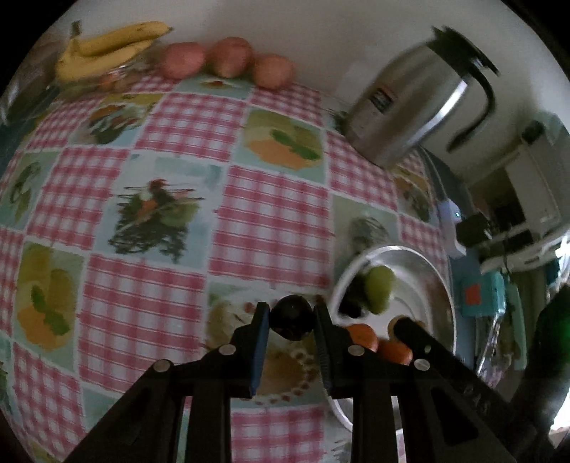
At what distance from the camera does the point at (x=340, y=266) appear? Spell it out.
Answer: Twenty-three centimetres.
At what distance from the camera does the dark round fruit located at (x=293, y=317) appear? Spell it out.
Answer: Twelve centimetres.
At what distance from the camera does the checked worktop located at (x=271, y=221) appear? Spell it out.
Answer: Twenty-two centimetres.
At what distance from the camera does the point at (x=202, y=212) appear? Spell it out.
Answer: Twenty centimetres.
At what distance from the camera does the point at (x=412, y=330) appear? Spell it out.
Answer: Thirteen centimetres.
At what distance from the camera does the point at (x=197, y=182) appear? Spell it out.
Answer: Twenty centimetres.
Compared with the point at (x=202, y=92), is the point at (x=241, y=291) closer to the camera? Answer yes or no.
Answer: Yes.
Please report the distance between the lens and the point at (x=372, y=264). Spell it out.
Answer: Twenty-three centimetres.
